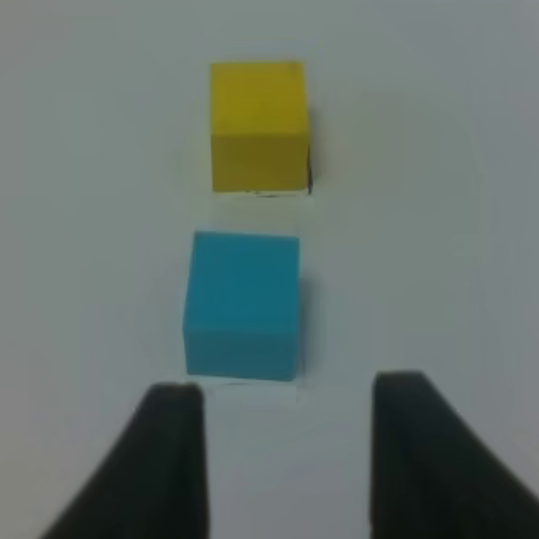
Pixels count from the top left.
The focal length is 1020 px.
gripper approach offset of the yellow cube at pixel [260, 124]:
294 mm.
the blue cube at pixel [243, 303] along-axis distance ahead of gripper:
221 mm.
